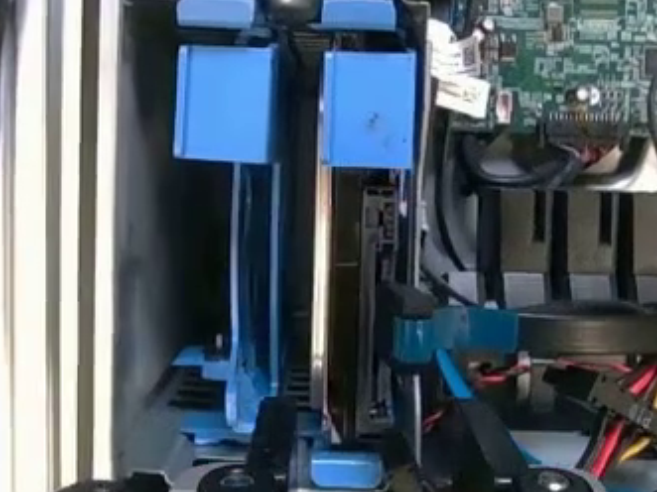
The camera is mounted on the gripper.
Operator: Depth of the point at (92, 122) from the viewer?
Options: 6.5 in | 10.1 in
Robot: 6.5 in
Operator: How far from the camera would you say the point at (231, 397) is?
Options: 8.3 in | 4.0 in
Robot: 8.3 in
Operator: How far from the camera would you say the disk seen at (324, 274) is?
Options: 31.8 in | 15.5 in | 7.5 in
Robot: 7.5 in
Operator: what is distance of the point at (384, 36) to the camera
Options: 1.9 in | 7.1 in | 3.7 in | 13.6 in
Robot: 7.1 in
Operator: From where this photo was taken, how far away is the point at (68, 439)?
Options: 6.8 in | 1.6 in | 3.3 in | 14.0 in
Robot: 14.0 in
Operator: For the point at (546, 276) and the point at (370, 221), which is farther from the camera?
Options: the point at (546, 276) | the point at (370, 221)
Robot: the point at (546, 276)
